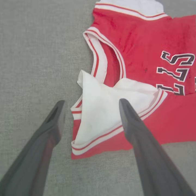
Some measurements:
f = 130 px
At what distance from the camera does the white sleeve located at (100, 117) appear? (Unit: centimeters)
approximately 17.5cm
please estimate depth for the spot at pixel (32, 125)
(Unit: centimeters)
approximately 18.2cm
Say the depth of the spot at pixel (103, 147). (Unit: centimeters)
approximately 18.4cm
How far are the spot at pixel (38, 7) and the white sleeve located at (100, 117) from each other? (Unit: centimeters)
approximately 23.2cm
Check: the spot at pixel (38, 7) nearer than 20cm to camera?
no
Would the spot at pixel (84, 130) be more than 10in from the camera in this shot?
no
